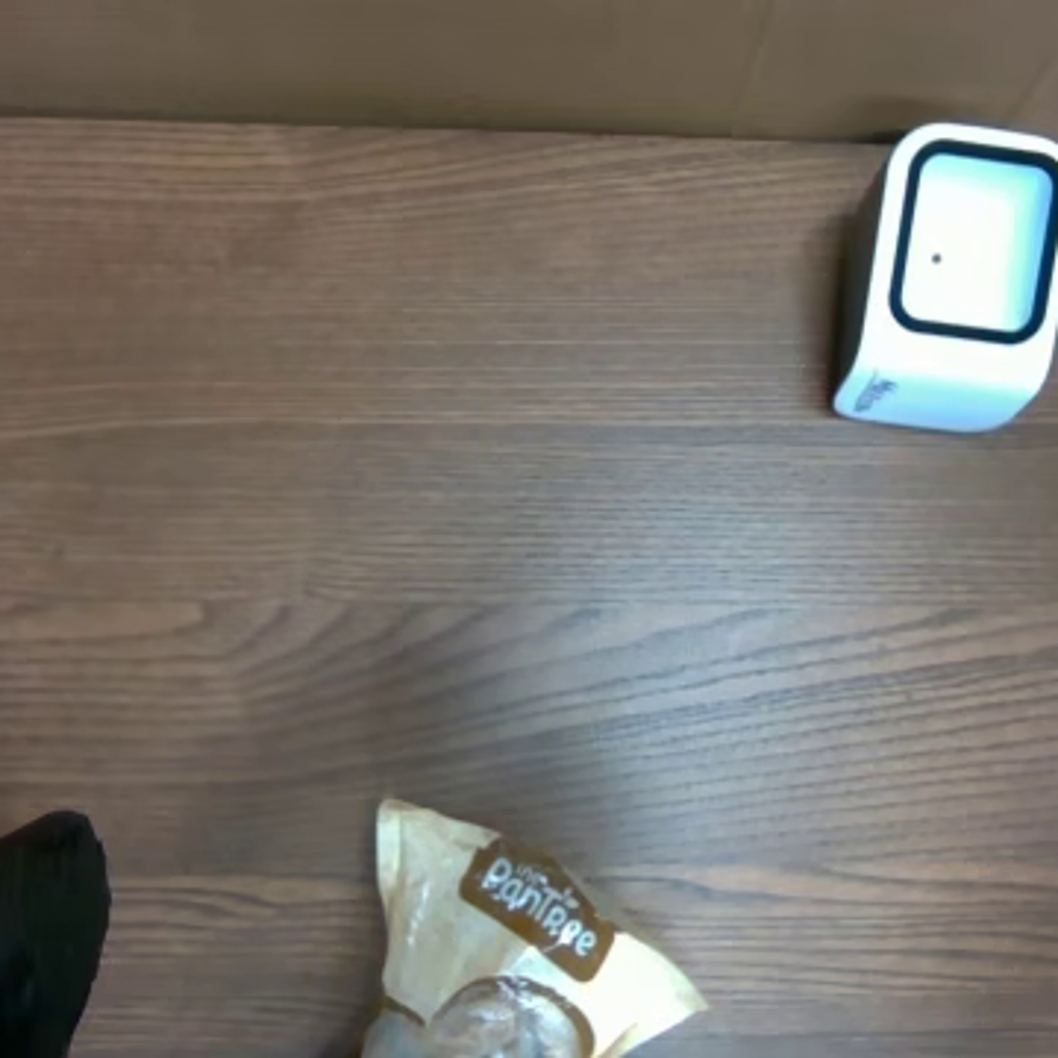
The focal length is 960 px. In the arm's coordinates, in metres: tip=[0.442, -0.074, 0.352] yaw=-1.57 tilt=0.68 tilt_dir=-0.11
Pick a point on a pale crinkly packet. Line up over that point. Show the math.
Pale crinkly packet: pixel (521, 980)
Where the gripper would land: (523, 773)
Offset right in the image ≈ 0.001 m
Offset up in the image ≈ -0.079 m
Image right, in the arm's axes = (cos(yaw), sin(yaw)) = (cos(-1.57), sin(-1.57)) = (0.001, -1.000)
Image up, in the arm's axes = (-sin(yaw), cos(yaw)) = (1.000, 0.001)
Move = offset right * image right + offset up * image up = 0.001 * (0.001, -1.000) + (-0.079) * (1.000, 0.001) = (-0.079, -0.001) m
Goal = tip + move = (0.442, -0.074) + (-0.079, -0.001) = (0.363, -0.075) m
Distance to move = sqrt((-0.079)^2 + (-0.001)^2) = 0.079 m
Lined up before moving (within 0.02 m)? 0.079 >= 0.02, so no
